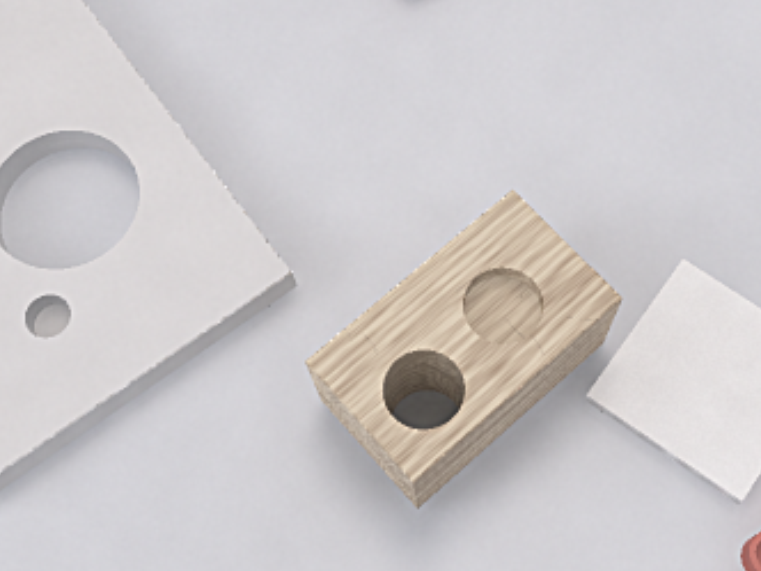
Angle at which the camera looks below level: 69°
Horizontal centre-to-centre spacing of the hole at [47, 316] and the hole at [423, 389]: 5 inches
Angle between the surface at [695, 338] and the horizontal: 0°
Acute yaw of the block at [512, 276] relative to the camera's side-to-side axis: 41°
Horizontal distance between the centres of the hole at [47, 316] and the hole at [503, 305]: 5 inches
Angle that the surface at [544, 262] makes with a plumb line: 90°
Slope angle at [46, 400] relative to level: 0°
